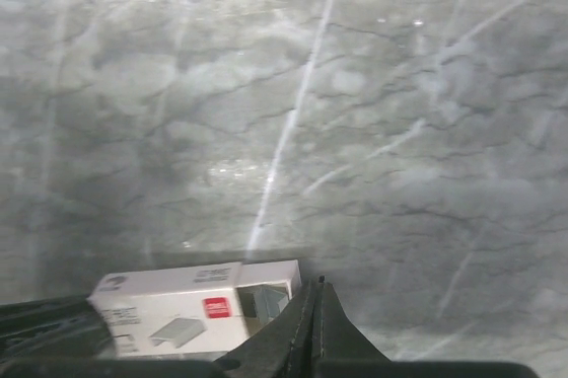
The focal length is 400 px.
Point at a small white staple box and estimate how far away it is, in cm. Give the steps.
Pixel: (169, 313)
Opposite edges: (192, 266), (200, 353)
Apparent size = √((200 − 192)² + (353 − 266)²) = 87 px
True size ≈ 3.3 cm
Depth = focal length × true size / apparent size = 400 × 3.3 / 87 = 15.2 cm
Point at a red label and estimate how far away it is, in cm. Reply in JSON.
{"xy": [217, 308], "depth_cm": 14.0}
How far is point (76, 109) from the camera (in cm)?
13.2
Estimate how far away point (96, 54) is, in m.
0.124
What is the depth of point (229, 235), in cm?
14.8
